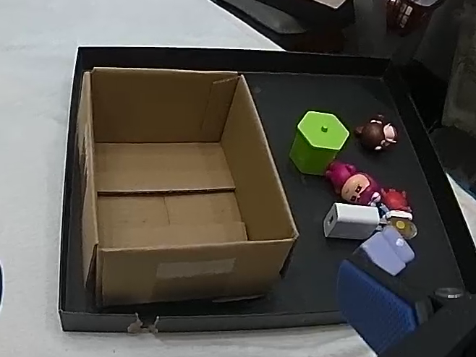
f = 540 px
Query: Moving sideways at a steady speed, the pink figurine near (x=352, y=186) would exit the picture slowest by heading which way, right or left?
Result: left
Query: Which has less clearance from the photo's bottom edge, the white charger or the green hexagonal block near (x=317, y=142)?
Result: the white charger
